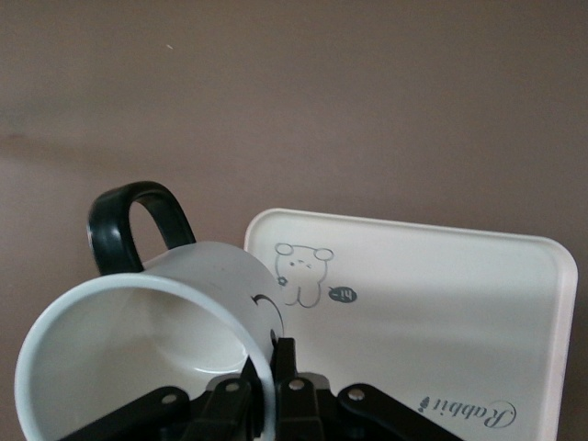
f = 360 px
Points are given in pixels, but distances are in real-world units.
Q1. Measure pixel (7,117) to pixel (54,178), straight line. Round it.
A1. 10 centimeters.

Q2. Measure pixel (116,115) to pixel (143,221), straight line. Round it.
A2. 13 centimeters.

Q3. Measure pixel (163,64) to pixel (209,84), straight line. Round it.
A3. 6 centimeters.

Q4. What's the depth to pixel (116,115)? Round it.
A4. 40 centimeters.

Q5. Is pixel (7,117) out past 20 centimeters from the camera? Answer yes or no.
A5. Yes.

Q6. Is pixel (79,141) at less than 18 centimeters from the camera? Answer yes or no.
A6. No.

